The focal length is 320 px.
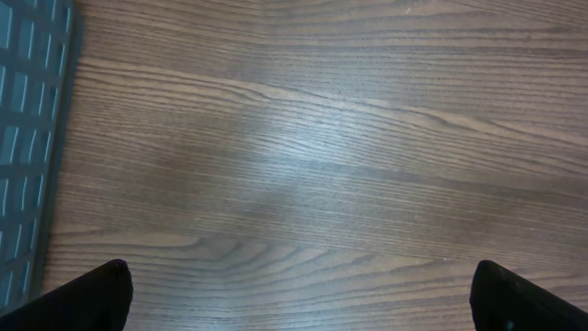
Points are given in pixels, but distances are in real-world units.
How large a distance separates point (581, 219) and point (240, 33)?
0.44 m

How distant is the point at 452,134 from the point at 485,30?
12.3 centimetres

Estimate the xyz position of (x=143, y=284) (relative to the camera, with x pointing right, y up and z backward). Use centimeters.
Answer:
(-15.1, -11.9, -32.3)

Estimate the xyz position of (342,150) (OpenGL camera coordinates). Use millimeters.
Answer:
(51, 16, -342)

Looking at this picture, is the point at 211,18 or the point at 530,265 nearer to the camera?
the point at 211,18

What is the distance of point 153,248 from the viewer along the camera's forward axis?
0.32m

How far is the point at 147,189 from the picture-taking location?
1.054 feet

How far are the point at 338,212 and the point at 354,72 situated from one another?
150 millimetres

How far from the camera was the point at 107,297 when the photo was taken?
83 millimetres

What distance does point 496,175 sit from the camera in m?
0.36

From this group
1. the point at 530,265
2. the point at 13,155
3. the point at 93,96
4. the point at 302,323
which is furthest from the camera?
the point at 530,265

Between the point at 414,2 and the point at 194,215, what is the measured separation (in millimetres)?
325

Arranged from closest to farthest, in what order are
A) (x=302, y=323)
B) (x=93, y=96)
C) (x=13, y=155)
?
(x=13, y=155), (x=93, y=96), (x=302, y=323)

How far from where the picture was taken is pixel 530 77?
36.5cm

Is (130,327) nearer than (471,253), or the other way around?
(130,327)

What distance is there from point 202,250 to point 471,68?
35.1 cm

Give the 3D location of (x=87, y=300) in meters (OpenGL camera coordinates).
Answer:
(-0.048, -0.032, -0.076)

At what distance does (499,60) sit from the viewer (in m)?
0.36

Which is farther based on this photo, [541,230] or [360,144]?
[541,230]

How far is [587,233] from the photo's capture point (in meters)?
0.38

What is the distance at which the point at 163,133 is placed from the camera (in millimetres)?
322

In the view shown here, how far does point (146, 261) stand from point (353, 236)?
0.21m

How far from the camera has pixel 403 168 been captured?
0.35 metres
